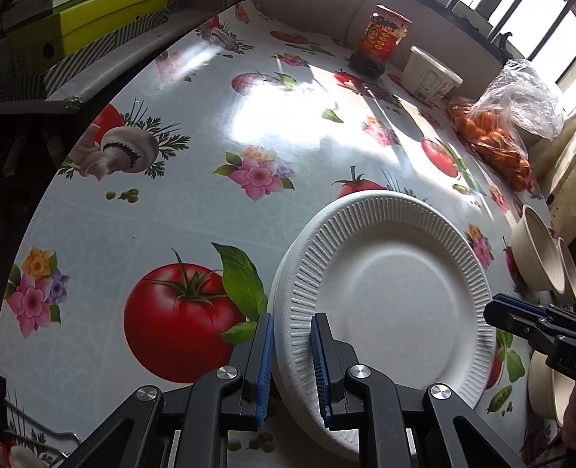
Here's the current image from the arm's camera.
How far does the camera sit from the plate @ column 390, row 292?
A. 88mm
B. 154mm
B. 154mm
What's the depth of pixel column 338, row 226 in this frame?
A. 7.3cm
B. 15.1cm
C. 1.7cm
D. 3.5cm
B. 15.1cm
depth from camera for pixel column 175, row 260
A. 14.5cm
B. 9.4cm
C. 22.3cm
A. 14.5cm
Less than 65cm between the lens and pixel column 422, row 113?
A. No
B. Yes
B. Yes
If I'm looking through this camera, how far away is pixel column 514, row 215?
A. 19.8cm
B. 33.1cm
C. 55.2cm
B. 33.1cm
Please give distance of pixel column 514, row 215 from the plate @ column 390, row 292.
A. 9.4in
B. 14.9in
B. 14.9in
